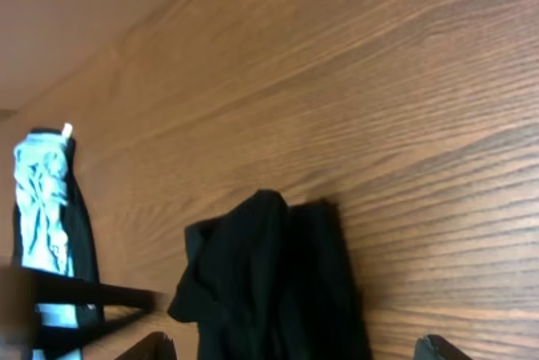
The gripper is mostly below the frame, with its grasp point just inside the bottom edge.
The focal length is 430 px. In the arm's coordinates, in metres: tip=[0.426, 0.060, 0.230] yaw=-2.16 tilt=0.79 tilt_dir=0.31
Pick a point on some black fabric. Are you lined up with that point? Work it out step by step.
Black fabric: pixel (265, 292)
Where the gripper would land if it went straight down: (521, 260)
Error right in the picture ≈ -0.150 m
Error up in the picture ≈ -0.026 m
Picture right, in the arm's axes = (cos(yaw), sin(yaw)) = (cos(-2.16), sin(-2.16)) = (-0.556, -0.831)
Picture up, in the arm's axes = (-sin(yaw), cos(yaw)) = (0.831, -0.556)
Move = error right * picture right + error up * picture up = -0.150 * (-0.556, -0.831) + (-0.026) * (0.831, -0.556) = (0.062, 0.139) m
New position = tip + move = (0.426, 0.060) + (0.062, 0.139) = (0.488, 0.199) m
Distance to move = sqrt(0.062^2 + 0.139^2) = 0.152 m
Lined up (within 0.02 m)? 0.152 >= 0.02, so no
